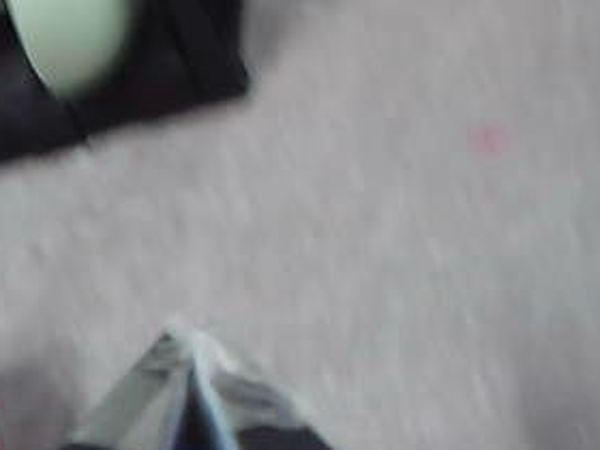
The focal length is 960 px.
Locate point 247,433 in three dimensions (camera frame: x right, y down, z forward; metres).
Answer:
(-0.005, 0.021, 0.100)

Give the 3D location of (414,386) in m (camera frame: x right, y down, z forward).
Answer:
(0.028, 0.040, 0.247)

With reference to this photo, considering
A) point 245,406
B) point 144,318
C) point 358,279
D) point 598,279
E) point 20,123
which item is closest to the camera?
point 245,406

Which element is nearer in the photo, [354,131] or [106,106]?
[354,131]

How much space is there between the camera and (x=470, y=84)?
31.5cm

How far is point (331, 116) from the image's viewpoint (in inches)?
12.97

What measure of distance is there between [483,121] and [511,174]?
0.086ft

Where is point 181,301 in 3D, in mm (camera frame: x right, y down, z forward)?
(-36, 23, 296)

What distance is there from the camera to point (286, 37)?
37.2 cm

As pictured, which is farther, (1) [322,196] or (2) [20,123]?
(2) [20,123]

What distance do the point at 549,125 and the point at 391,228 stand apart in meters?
0.055

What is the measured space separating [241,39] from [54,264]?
0.120 metres

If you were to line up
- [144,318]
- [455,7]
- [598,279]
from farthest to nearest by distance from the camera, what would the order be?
[455,7], [144,318], [598,279]

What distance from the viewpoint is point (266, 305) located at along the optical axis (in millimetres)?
283

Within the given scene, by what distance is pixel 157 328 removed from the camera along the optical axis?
29.2cm

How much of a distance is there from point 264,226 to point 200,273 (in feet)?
0.083

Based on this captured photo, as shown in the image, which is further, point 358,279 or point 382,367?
point 358,279

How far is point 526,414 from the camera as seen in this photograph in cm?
23.2

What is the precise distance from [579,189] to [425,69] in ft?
0.258

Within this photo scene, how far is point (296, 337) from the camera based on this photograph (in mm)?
271

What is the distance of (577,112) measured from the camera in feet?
0.950

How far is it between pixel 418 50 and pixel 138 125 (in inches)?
4.33

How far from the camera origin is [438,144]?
0.301 meters
